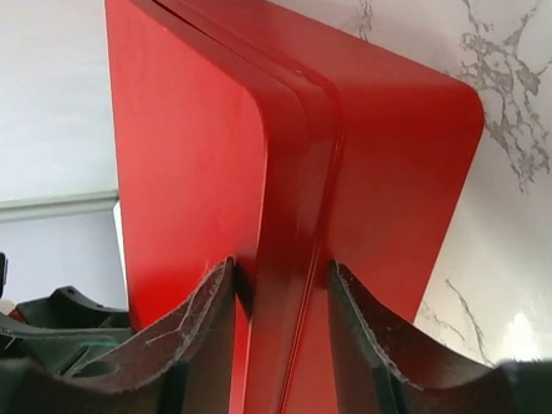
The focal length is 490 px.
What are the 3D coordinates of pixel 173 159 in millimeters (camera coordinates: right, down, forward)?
(-40, -18, 190)

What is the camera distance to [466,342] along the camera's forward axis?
0.167 m

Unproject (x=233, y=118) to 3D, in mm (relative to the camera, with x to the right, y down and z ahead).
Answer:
(-11, -23, 129)

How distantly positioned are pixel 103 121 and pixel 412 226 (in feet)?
1.406

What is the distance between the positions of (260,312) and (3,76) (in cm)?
34.2

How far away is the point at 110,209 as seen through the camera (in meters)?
0.858

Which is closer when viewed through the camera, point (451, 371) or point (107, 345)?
point (451, 371)

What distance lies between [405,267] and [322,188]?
0.189 ft

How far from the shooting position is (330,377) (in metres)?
0.173

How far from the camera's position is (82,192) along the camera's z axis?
810 mm

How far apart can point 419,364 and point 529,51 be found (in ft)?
0.342

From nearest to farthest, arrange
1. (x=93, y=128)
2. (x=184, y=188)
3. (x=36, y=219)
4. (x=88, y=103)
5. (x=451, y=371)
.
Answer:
(x=451, y=371), (x=184, y=188), (x=88, y=103), (x=93, y=128), (x=36, y=219)

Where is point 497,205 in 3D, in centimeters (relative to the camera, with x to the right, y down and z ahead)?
(6.9, 0.0, 14.9)

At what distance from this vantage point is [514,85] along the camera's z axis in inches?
5.49

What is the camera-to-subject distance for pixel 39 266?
0.799 m

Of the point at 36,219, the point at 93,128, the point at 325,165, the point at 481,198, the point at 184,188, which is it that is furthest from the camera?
the point at 36,219

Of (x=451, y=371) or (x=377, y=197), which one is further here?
(x=377, y=197)

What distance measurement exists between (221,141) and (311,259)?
42mm

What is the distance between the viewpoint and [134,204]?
0.925 feet

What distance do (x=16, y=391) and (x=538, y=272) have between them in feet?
0.467

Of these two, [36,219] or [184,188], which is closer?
[184,188]

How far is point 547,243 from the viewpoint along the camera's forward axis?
0.446ft

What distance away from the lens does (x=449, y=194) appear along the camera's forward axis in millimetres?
159
